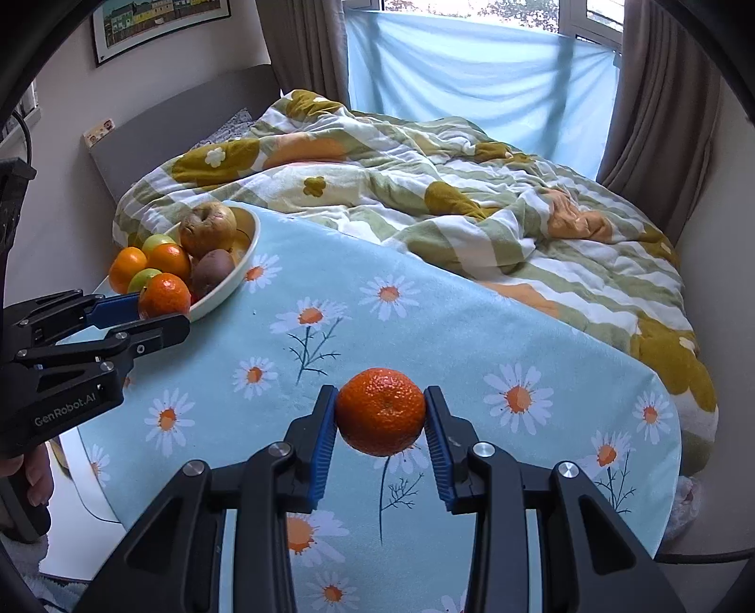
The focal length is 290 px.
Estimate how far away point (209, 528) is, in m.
0.051
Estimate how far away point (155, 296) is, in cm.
13.0
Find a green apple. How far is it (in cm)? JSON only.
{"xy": [142, 277], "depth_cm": 21.0}
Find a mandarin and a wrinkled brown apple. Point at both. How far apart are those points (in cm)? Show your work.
Mandarin: pixel (378, 407), depth ≈ 10.2 cm
Wrinkled brown apple: pixel (208, 228), depth ≈ 26.8 cm
Difference across the image ≈ 23.0 cm
Depth difference = 26.8 - 10.2 = 16.6 cm
Distance = √(difference across the image² + depth difference²) = √(23.0² + 16.6²) = 28.4 cm
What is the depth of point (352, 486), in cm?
17.5
